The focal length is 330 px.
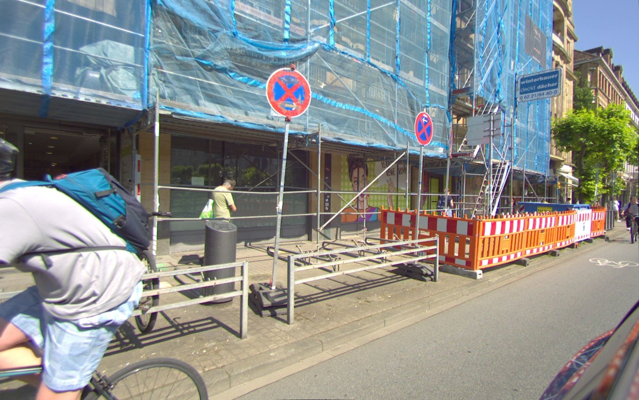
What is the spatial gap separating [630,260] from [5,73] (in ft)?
42.5

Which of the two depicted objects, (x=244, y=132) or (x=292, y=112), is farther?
(x=244, y=132)

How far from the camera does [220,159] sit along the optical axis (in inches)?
320

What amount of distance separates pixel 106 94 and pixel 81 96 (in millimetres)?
325

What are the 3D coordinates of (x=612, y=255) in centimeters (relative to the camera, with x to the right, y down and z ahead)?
(816, 157, 907)

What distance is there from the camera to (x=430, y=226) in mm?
6723

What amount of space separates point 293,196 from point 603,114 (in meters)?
19.0

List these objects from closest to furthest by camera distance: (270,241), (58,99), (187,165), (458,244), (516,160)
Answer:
(58,99) < (187,165) < (270,241) < (458,244) < (516,160)

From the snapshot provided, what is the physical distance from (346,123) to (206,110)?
3.32 meters

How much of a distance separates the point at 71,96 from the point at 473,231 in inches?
264

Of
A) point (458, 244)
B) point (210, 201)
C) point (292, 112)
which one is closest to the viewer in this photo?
point (292, 112)

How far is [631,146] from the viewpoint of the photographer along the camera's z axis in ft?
59.5

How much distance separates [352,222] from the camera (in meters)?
11.0

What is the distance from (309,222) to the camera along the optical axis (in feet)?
32.3

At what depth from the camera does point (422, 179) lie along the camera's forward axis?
464 inches

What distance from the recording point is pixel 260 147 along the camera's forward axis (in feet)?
28.9

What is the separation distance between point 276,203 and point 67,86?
5453 mm

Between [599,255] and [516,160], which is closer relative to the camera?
[599,255]

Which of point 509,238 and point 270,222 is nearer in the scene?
point 509,238

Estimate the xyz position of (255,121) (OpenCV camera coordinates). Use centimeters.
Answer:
(-113, -136, 627)

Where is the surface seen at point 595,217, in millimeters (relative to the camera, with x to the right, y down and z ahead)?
(9973, 743, 11756)

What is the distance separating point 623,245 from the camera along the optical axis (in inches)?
448

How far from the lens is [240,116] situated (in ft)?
20.0
